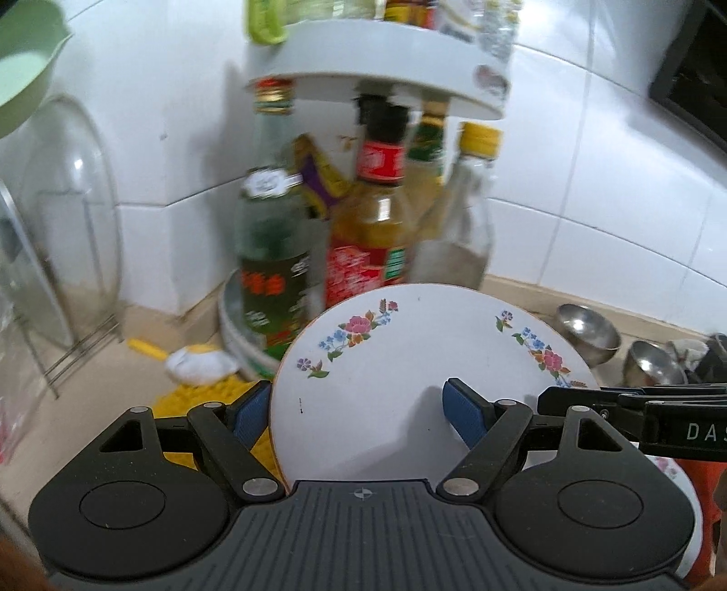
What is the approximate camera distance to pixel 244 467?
2.64 inches

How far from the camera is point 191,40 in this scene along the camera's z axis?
0.215 metres

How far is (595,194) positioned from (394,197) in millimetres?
406

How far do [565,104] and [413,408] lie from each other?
0.487m

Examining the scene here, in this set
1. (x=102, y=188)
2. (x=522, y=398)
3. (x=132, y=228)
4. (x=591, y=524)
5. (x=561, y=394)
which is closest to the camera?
(x=591, y=524)

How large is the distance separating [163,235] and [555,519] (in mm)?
355

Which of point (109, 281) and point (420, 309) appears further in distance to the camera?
point (109, 281)

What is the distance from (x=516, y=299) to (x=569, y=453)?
51.0cm

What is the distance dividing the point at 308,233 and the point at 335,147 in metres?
0.260

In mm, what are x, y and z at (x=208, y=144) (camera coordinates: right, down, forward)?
(-163, -172, 305)

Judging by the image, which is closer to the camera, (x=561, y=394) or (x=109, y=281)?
(x=561, y=394)

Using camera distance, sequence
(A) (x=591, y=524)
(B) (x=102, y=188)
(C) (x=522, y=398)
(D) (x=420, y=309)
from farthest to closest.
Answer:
(B) (x=102, y=188) → (D) (x=420, y=309) → (C) (x=522, y=398) → (A) (x=591, y=524)

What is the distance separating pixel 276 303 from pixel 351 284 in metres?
0.070

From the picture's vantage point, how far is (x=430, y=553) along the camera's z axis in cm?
4.3

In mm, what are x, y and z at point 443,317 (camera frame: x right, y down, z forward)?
(43, 5, 181)

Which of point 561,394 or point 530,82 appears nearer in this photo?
point 561,394

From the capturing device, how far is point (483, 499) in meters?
0.057

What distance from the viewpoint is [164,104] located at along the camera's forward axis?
225 millimetres

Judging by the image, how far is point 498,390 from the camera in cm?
15.9

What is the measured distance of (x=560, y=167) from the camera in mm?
417

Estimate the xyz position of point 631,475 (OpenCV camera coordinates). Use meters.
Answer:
(0.057, 0.036, 0.048)

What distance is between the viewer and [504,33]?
0.205 meters

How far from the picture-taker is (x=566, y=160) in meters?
0.410
